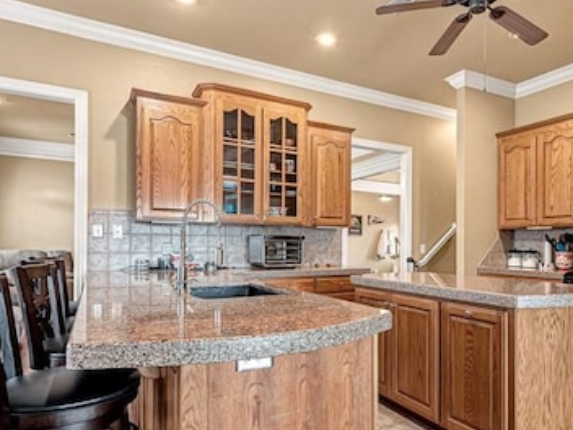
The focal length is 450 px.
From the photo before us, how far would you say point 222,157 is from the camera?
13.2 feet

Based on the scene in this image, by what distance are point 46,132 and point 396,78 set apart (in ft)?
18.5

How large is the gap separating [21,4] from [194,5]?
1.26 m

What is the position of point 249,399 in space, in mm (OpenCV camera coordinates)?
(-98, 530, 1289)

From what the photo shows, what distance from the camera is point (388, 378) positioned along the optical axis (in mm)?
2829

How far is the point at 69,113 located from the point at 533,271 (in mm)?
5937

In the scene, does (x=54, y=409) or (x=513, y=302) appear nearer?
(x=54, y=409)

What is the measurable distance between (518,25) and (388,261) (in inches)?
294

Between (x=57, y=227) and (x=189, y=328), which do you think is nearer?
(x=189, y=328)

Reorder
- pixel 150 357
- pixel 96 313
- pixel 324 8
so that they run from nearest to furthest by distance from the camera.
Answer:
pixel 150 357 < pixel 96 313 < pixel 324 8

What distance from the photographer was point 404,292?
2.65 metres

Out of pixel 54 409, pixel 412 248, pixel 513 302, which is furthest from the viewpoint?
pixel 412 248

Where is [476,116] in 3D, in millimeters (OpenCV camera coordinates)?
(2000, -1029, 4568)

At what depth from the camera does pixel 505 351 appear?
195 centimetres

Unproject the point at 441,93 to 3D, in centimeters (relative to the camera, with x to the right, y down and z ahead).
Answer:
(179, -138, 506)

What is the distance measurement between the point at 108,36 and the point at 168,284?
2.50 metres

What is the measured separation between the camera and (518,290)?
2.10m

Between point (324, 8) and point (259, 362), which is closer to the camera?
point (259, 362)

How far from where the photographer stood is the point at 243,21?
3.80 metres

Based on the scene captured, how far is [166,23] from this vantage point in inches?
154

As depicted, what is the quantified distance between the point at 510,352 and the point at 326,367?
1.08m

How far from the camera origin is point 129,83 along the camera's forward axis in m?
4.17

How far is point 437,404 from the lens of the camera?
7.84ft
